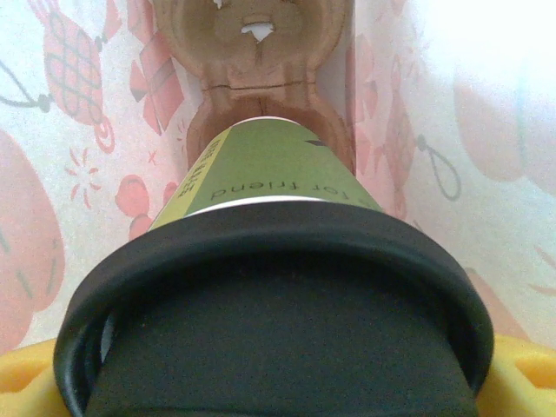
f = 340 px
In this photo, does the point at (316, 306) lie less than 1.5 inches from the point the shot was taken from? Yes or no?
No.

Is it the point at (200, 309) or the brown cardboard carrier located at (252, 52) that's farther from the camera? Use a full sentence.
Between the point at (200, 309) and the brown cardboard carrier located at (252, 52), the one lying at greater depth is the brown cardboard carrier located at (252, 52).

So is the point at (247, 281) further from the camera than 4 inches, would you say? Yes or no?
No.

please estimate depth for the point at (415, 387)
Tell me briefly.
The point at (415, 387) sits 2.4 inches from the camera.

Work out how far the brown cardboard carrier located at (252, 52) is from the black lid located at (269, 339). Use a full sentence.
From the brown cardboard carrier located at (252, 52) to the black lid located at (269, 339) it is 9.0 inches.

How far does the black lid located at (269, 339) lie from the point of view of this shot? Use a full sentence.
The z-distance from the camera to the black lid located at (269, 339) is 2.4 inches.

Now find how far the point at (415, 387) is from the point at (316, 306). Use a full sentence.
From the point at (316, 306) to the point at (415, 387) it is 0.9 inches.

Checking: how far is the point at (294, 205) from the point at (13, 387)? Use a full sentence.
The real-world distance between the point at (294, 205) and the point at (13, 387) is approximately 2.6 inches.

